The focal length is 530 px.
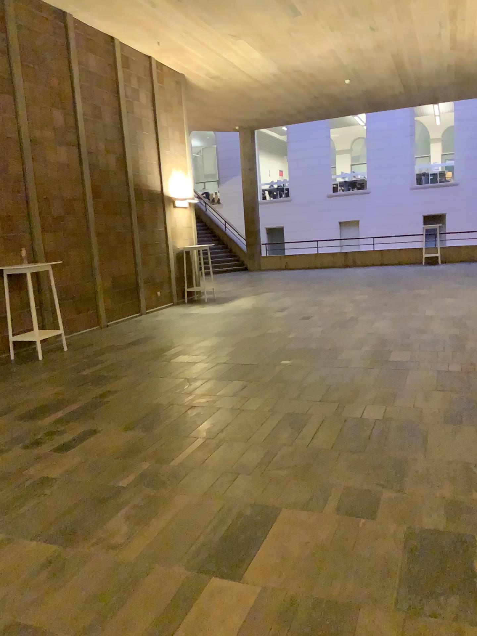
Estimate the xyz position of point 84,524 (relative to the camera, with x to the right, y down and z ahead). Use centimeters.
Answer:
(-77, 107, 265)

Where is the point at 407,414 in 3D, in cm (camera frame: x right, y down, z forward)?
(123, 75, 383)

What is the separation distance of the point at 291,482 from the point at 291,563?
0.73 metres

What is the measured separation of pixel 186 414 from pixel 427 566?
232cm

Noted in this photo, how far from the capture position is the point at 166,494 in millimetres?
2914

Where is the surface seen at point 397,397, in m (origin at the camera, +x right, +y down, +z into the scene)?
(1.28, 0.69, 4.21)

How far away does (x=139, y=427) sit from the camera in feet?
13.0

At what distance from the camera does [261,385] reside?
4.79m

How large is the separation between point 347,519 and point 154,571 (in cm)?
94

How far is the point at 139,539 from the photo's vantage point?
8.20 feet

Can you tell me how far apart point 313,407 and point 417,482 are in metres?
1.34

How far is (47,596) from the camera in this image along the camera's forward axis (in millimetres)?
2143

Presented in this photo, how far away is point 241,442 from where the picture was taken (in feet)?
11.7

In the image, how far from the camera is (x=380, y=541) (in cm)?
236

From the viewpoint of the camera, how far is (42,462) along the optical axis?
135 inches

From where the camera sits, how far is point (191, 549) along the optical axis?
240 cm
